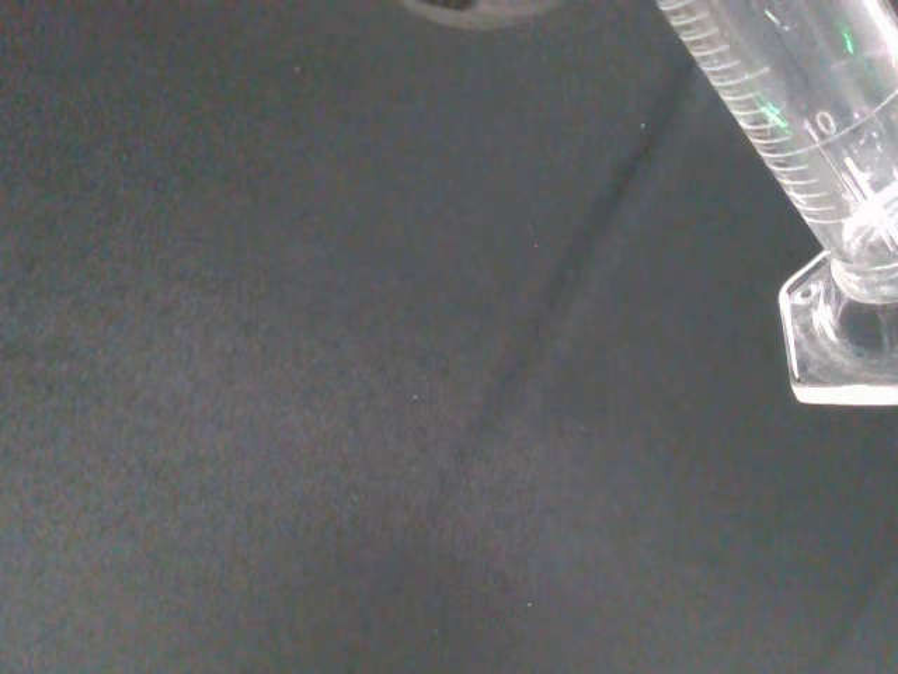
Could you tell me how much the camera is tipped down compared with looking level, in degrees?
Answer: 66
